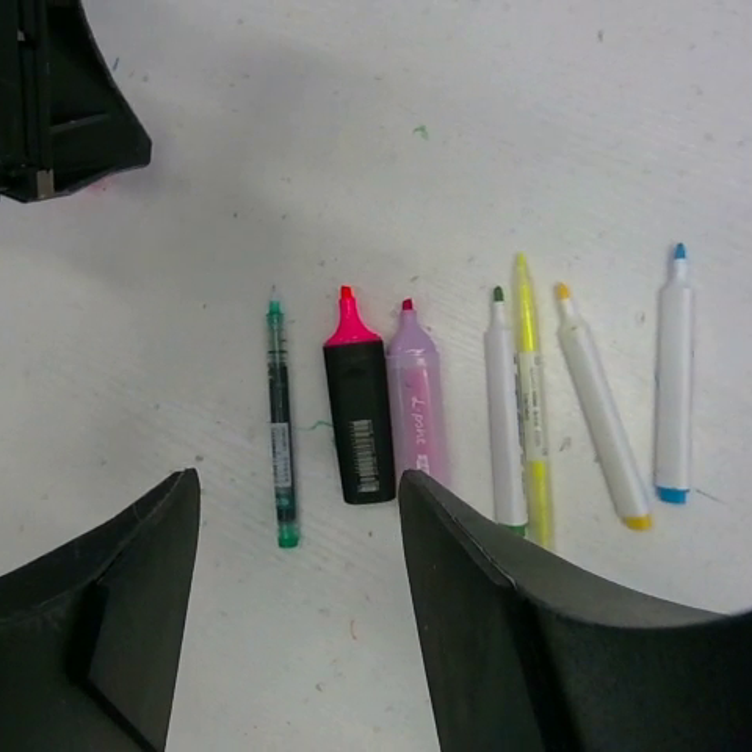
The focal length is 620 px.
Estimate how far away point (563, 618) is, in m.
0.065
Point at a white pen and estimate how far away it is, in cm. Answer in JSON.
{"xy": [627, 489], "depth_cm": 26.6}
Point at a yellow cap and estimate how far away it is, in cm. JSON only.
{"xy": [638, 524], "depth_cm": 26.6}
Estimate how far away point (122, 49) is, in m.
0.310
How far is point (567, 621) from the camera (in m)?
0.064
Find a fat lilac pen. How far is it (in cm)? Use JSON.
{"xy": [414, 364], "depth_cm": 27.2}
